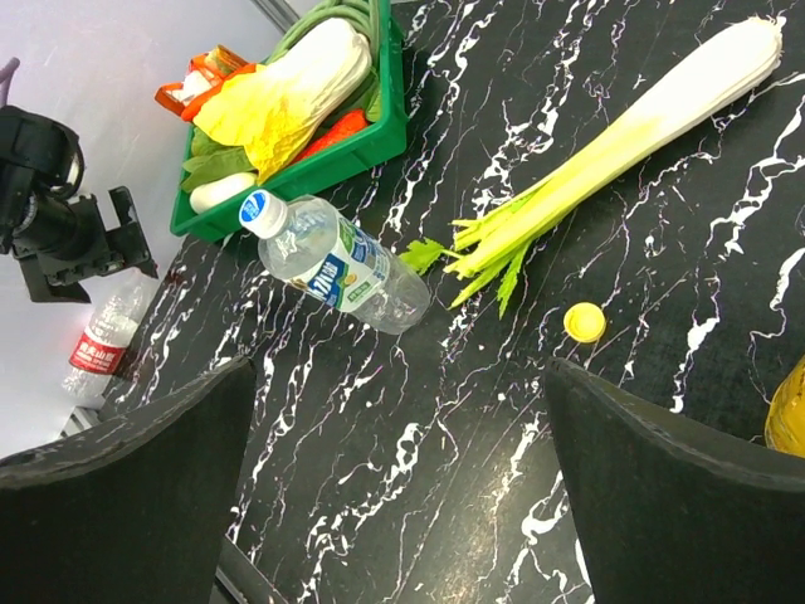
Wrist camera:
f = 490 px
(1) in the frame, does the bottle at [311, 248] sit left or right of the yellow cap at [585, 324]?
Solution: left
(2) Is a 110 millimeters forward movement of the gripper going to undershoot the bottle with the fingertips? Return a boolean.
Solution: true
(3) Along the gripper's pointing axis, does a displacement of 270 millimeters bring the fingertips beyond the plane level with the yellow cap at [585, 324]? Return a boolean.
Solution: true
